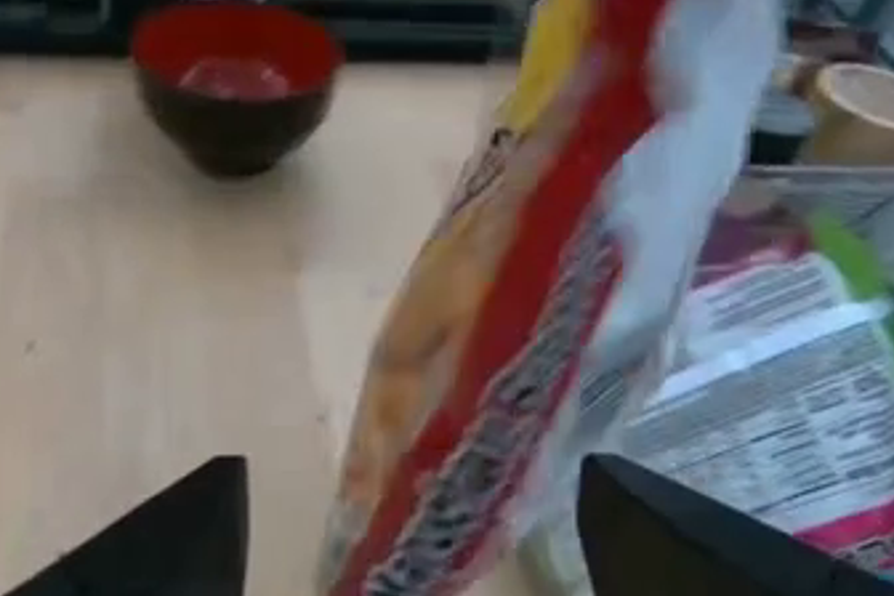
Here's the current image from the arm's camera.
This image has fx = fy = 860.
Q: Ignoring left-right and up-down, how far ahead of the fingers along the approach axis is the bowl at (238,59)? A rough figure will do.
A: It's 43 centimeters.
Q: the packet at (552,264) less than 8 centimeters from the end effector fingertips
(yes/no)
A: yes
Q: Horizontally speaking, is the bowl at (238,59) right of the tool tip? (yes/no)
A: no
